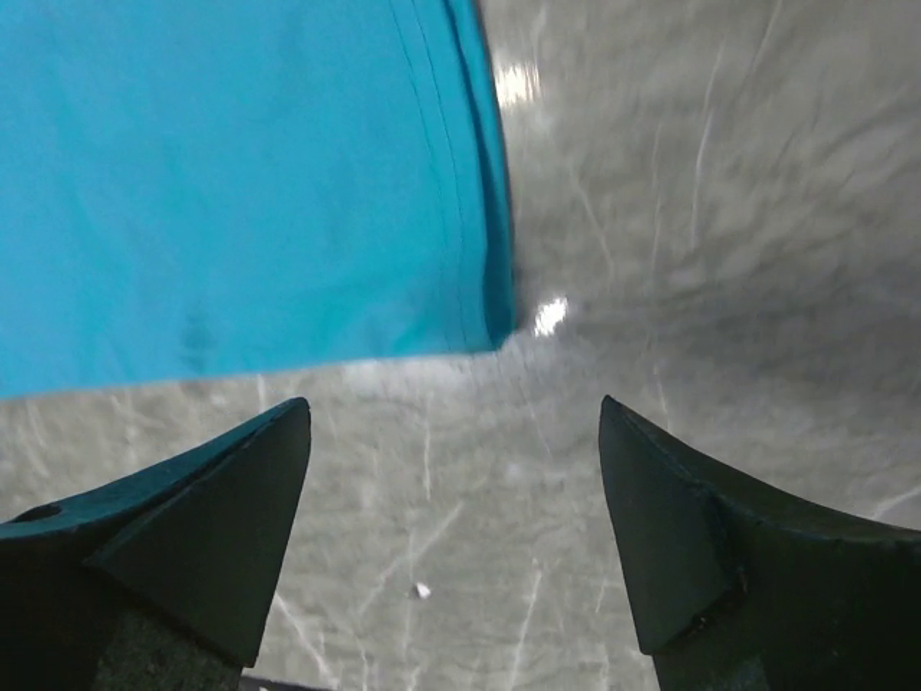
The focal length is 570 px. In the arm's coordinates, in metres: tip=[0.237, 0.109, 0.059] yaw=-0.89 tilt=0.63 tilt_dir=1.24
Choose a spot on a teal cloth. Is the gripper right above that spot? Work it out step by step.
Teal cloth: at (248, 186)
Going straight down, the gripper lands at: (506, 354)
Error right in the picture: about -0.094 m
Error up in the picture: about 0.053 m
Picture right, in the arm's axes = (cos(yaw), sin(yaw)) = (cos(-0.89), sin(-0.89)) = (0.629, -0.777)
Picture up, in the arm's axes = (-sin(yaw), cos(yaw)) = (0.777, 0.629)
Move = error right * picture right + error up * picture up = -0.094 * (0.629, -0.777) + 0.053 * (0.777, 0.629) = (-0.018, 0.106) m
New position = tip + move = (0.237, 0.109) + (-0.018, 0.106) = (0.219, 0.215) m
Length of the move = sqrt((-0.018)^2 + 0.106^2) = 0.108 m
Lined up (within 0.02 m)? 0.108 >= 0.02, so no
